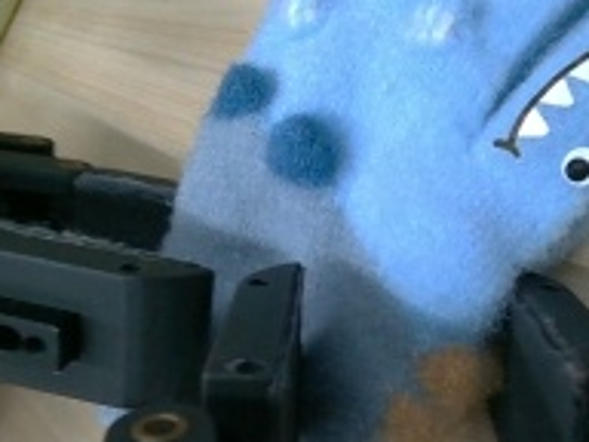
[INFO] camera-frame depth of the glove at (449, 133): 0.11m
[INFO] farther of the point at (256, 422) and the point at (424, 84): The point at (424, 84)
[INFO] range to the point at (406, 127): 0.11m
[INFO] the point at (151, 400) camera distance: 0.10m
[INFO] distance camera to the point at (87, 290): 0.10m
